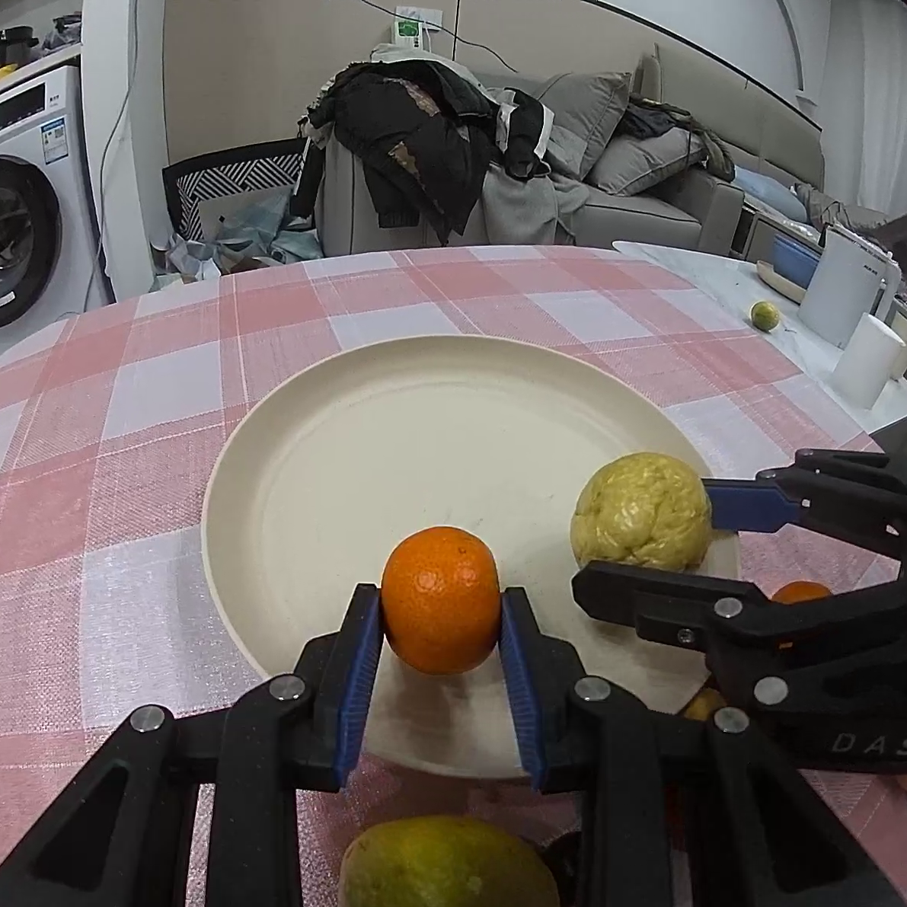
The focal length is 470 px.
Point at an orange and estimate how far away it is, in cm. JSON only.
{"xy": [442, 600], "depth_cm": 10.5}
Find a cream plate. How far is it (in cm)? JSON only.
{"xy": [377, 427], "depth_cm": 20.6}
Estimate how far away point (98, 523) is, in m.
0.163
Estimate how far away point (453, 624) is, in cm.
10.4
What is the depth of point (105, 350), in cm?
25.6
